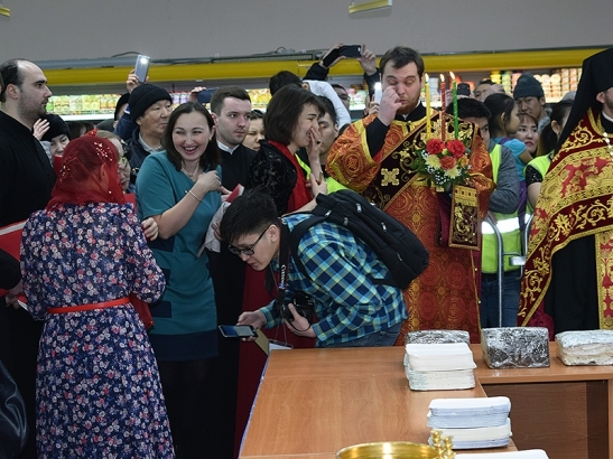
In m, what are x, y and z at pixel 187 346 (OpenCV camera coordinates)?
(-0.51, 0.51, 4.28)

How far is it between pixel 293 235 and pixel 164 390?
3.97 feet

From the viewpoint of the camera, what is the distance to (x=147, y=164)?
4.47 m

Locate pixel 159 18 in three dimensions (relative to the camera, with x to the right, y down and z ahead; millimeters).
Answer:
(-1646, -2370, 11088)

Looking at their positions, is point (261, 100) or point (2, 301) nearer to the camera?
point (2, 301)

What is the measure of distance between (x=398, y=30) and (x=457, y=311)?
6794 millimetres

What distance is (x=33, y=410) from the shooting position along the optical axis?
171 inches

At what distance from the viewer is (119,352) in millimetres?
3639

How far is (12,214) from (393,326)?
1.70 m

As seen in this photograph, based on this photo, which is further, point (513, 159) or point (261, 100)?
point (261, 100)

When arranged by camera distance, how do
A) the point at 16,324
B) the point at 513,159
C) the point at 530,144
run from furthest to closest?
the point at 530,144, the point at 513,159, the point at 16,324

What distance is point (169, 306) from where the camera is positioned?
4297mm

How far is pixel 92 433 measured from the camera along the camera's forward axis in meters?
3.61

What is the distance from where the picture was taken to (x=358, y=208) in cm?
359

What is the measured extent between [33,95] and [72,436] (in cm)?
155

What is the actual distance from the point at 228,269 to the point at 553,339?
157 cm

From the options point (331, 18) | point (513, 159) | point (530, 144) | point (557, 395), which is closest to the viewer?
point (557, 395)

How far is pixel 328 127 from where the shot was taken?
546cm

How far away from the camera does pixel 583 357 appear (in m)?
3.32

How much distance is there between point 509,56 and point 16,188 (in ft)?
20.2

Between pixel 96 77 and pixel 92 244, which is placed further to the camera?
pixel 96 77

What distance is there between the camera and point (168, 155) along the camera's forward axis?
4517 mm

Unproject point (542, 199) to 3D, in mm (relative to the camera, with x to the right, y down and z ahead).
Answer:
(1071, -135, 4446)
